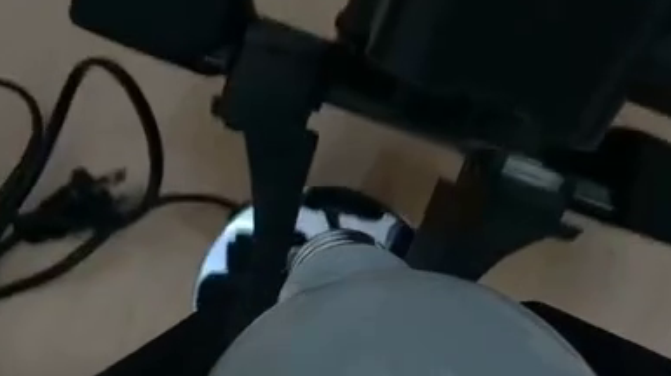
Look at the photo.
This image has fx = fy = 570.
Which is the more faraway one, the spot at pixel 562,82 or the spot at pixel 136,40?
The spot at pixel 136,40.
How distant is the spot at pixel 562,82 from the spot at pixel 415,26, in millimetres? No need to be exact.
Approx. 28 mm.
For the spot at pixel 216,65 and the spot at pixel 415,26, how much farther from the camera is the first, in millimetres? No need to be exact.
Approx. 47 mm.
distance from camera to the spot at pixel 267,119, in millimetres? No need to be exact.
Approx. 145 mm.
How far from the camera would you say the spot at pixel 67,251 is, in millimetres? No need to be exact.
Approx. 233 mm.
